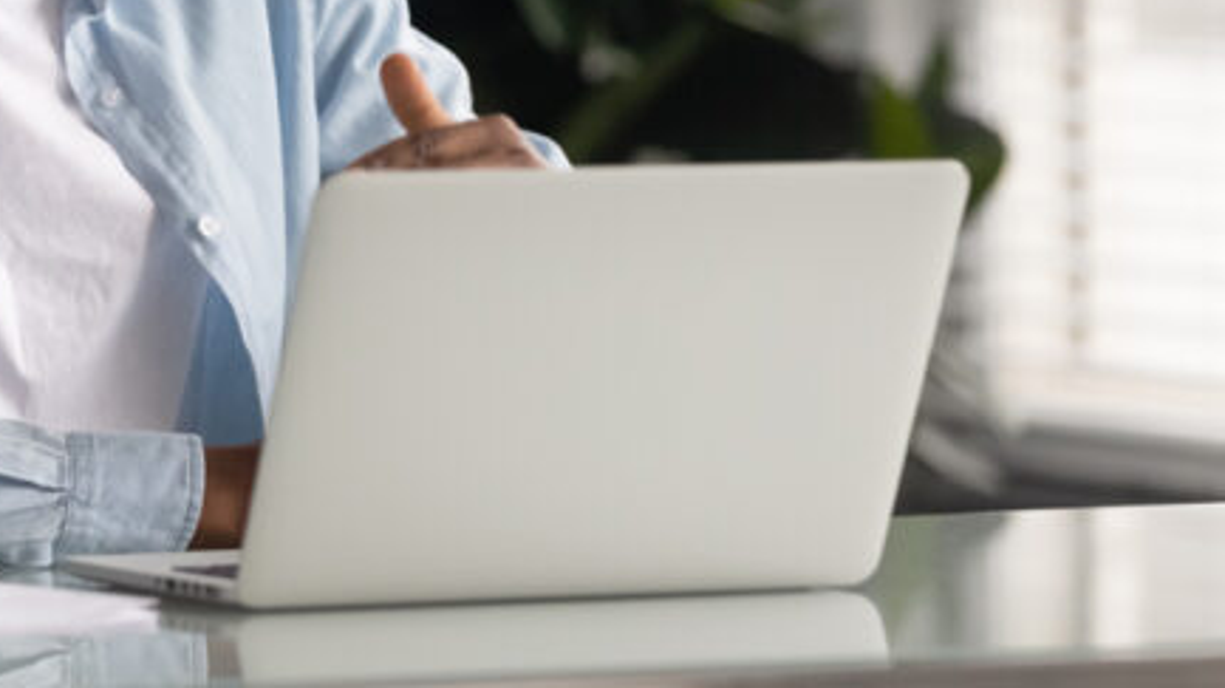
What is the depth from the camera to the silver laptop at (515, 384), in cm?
223.7
